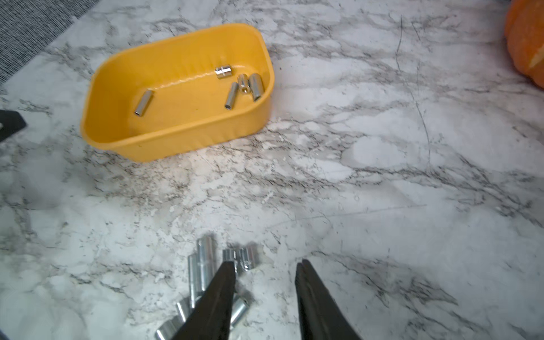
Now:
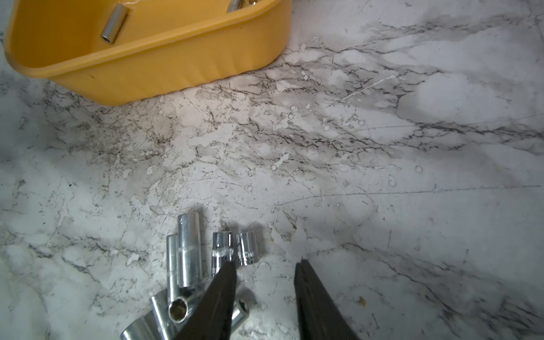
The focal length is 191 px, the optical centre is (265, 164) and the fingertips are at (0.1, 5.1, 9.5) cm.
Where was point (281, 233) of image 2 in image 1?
[270, 248]
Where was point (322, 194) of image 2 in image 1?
[296, 218]
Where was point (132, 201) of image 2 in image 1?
[158, 233]
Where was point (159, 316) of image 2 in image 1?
[183, 316]
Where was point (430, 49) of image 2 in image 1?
[358, 121]
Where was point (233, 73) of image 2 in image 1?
[232, 138]
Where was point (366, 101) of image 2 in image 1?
[321, 155]
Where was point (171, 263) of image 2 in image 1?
[192, 275]
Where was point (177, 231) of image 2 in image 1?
[196, 251]
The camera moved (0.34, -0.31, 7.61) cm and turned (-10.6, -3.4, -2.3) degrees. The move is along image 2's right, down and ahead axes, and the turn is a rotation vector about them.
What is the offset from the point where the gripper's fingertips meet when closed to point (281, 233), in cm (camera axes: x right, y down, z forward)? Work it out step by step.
Match in image 1: (270, 248)
Lens distortion: small, but non-square pixels can throw off triangulation
Depth by eye ≈ 14.8 cm
Right of the camera ≈ 1.2 cm
Down from the camera ≈ 5.0 cm
From the fingertips = (right, down, depth) − fingertips = (1.2, 5.0, 14.8) − (0.1, 5.1, 9.5) = (1.1, -0.1, 5.3) cm
Between the fingers? no
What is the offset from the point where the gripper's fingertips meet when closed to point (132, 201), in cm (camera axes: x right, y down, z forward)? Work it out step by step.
Match in image 1: (158, 233)
Lens distortion: small
With the camera's turn undone = (158, 233) rotated by (10.6, 3.4, 2.3) degrees = (175, 190)
Disparity in x = 175 − 132 = 43 px
Pixels from centre = 175 − 265 = -90 px
Depth = (focal length × move right − pixels from centre × move ahead) ÷ disparity = (191 × 0.34 − (-90) × 7.61) ÷ 43 = (64.94 − (-684.9)) ÷ 43 = 749.84 ÷ 43 = 17.4 cm
Right of the camera ≈ -12.1 cm
Down from the camera ≈ 3.1 cm
From the fingertips = (right, down, depth) − fingertips = (-12.1, 3.1, 17.4) − (0.1, 5.1, 9.5) = (-12.2, -2.0, 7.9) cm
Between the fingers? no
